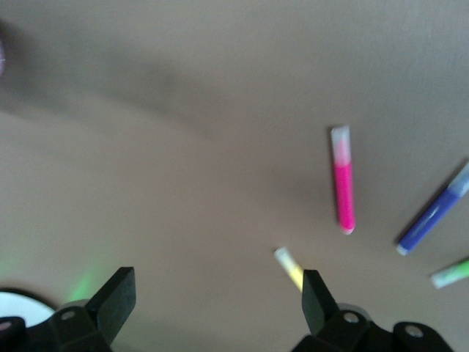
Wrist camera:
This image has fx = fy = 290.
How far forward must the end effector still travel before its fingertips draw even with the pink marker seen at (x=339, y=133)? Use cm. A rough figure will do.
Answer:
The pink marker seen at (x=339, y=133) is 10 centimetres ahead.
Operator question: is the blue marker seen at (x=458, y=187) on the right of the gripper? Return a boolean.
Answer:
true
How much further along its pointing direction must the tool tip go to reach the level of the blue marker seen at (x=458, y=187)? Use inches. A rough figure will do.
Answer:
Estimated 5 inches.
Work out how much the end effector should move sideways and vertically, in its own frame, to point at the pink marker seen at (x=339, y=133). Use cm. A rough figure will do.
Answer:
Aligning the claw with the pink marker seen at (x=339, y=133) in the gripper's frame takes 10 centimetres to the right and 9 centimetres up.
